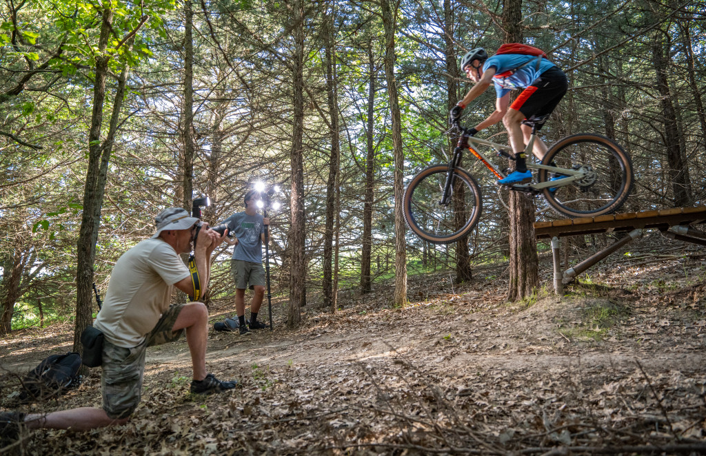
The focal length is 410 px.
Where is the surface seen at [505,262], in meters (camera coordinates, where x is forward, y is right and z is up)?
(10.69, 3.96, -0.91)

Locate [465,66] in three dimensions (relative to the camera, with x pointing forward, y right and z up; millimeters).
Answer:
(4293, 1173, 1693)

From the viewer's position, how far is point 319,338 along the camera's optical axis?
671 cm

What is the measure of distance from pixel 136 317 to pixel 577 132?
28.2 ft

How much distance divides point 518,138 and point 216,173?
22.8 ft

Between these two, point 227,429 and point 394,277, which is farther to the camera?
point 394,277

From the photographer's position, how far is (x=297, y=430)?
3.18 meters

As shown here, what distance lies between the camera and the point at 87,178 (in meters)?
5.49

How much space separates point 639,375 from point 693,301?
2.67m

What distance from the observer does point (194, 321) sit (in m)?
3.89

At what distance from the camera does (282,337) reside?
23.0 feet

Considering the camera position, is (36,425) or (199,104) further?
(199,104)

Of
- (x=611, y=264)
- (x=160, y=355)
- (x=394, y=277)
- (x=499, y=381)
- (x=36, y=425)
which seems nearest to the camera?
(x=36, y=425)

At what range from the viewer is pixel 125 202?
9.36 m

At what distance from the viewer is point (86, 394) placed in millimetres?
4684

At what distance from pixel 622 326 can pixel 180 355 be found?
244 inches

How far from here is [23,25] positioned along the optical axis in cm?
601

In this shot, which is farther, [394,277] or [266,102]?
[394,277]

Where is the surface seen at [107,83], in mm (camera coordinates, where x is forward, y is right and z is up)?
(7371, -4408, 2598)

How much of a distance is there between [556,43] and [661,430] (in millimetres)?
7510

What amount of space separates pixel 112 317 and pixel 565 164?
6156 mm

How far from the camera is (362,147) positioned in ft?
36.8

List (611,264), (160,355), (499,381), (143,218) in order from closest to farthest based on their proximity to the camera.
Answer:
(499,381)
(160,355)
(611,264)
(143,218)
